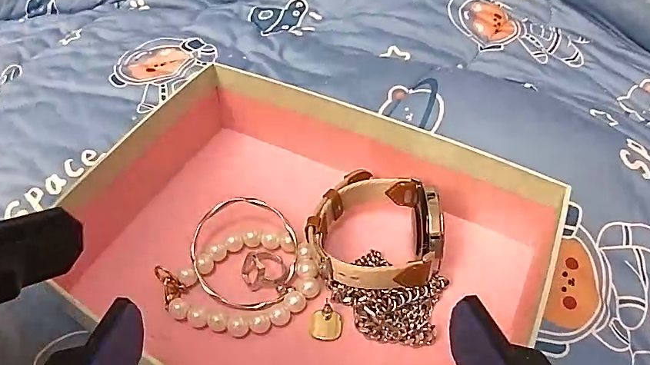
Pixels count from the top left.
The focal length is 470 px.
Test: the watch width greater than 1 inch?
yep

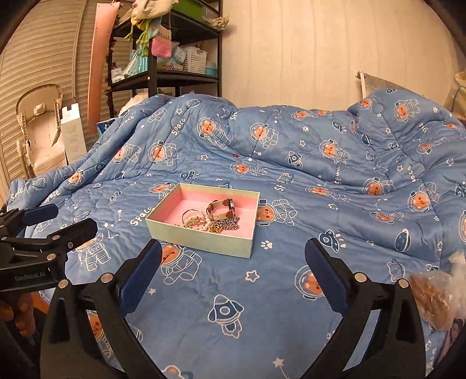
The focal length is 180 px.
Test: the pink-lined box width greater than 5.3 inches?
yep

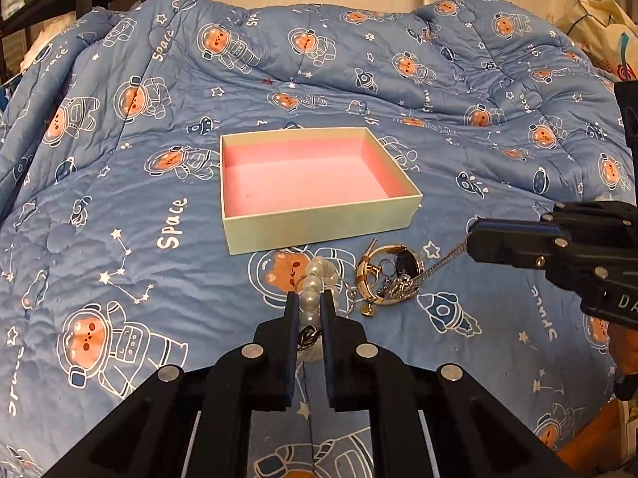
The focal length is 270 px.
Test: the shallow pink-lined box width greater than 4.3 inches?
yep

